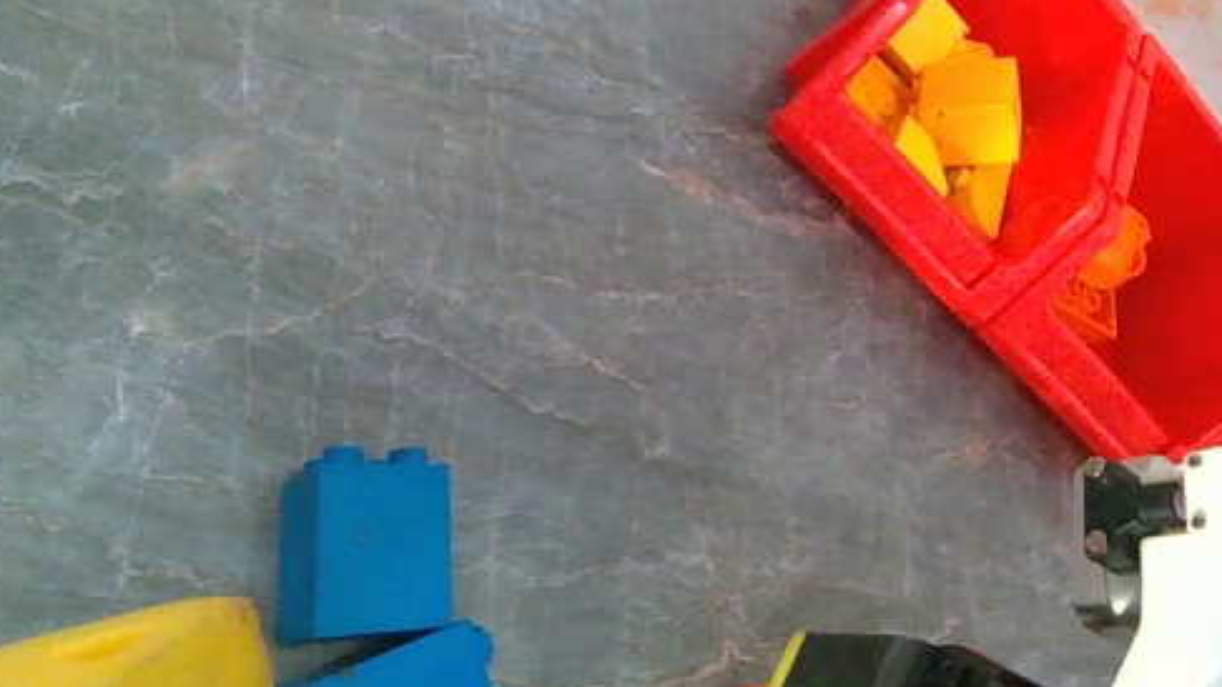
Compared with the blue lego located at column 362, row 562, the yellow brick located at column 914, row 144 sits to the right in the photo.
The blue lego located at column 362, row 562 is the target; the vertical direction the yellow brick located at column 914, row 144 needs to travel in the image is down.
